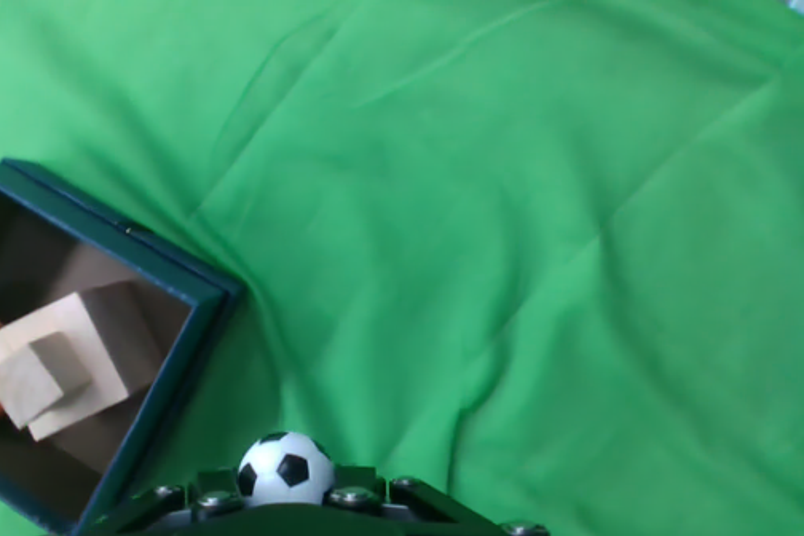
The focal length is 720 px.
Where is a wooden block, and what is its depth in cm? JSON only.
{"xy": [96, 316], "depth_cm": 37.5}
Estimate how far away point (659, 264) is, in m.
0.383
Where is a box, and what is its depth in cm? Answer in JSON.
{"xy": [26, 241], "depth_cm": 43.7}
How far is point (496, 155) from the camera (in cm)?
39.2
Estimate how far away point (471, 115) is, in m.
0.392
